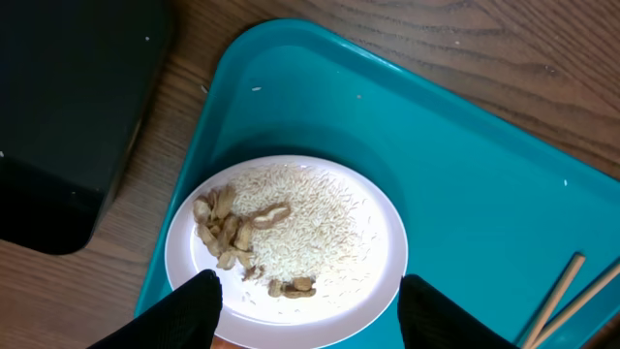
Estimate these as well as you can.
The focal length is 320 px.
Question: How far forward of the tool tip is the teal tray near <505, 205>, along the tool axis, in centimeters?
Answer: 14.9 centimeters.

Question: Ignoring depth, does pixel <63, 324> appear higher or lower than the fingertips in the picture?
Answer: Lower.

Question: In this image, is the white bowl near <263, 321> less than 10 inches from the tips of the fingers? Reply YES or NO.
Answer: YES.

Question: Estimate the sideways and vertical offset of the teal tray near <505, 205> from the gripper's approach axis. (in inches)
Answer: Right 6.3 inches / down 2.5 inches.

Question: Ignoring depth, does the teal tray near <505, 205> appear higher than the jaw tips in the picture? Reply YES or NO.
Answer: YES.

